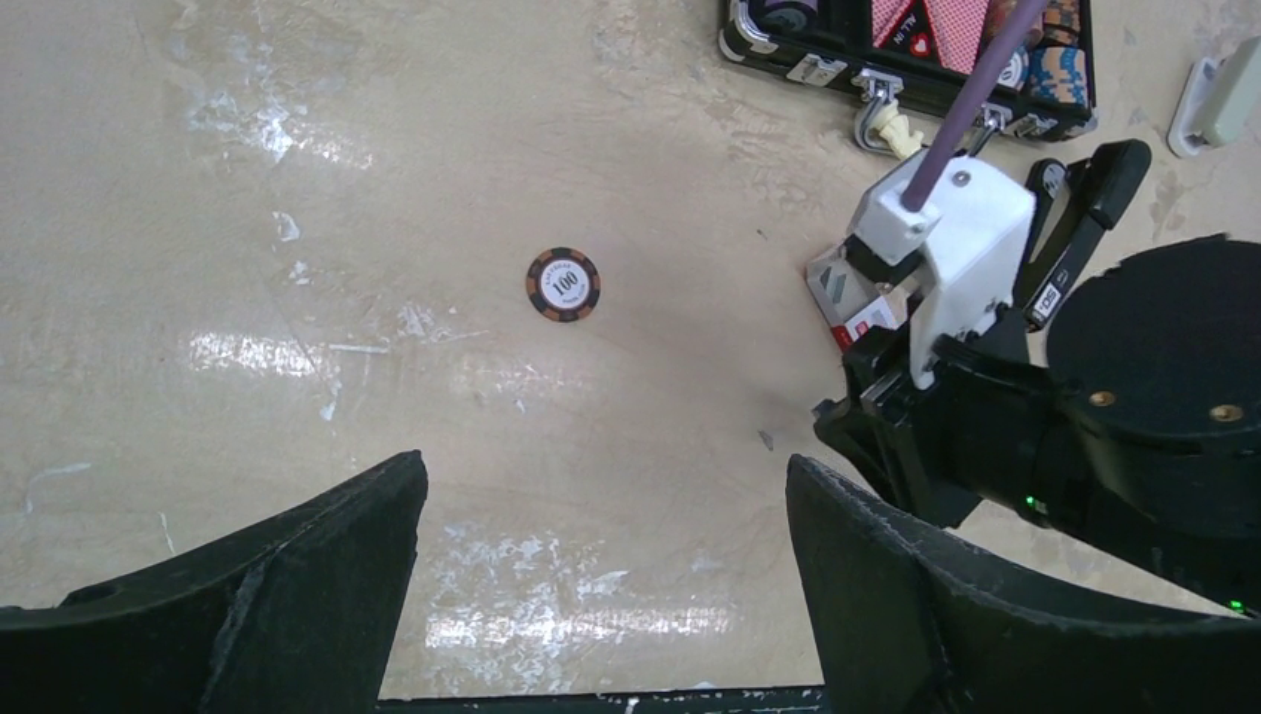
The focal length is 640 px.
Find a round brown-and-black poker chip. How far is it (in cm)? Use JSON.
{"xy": [562, 275], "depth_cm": 33.9}
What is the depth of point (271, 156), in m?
0.29
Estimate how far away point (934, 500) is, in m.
0.27
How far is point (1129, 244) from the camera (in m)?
0.52
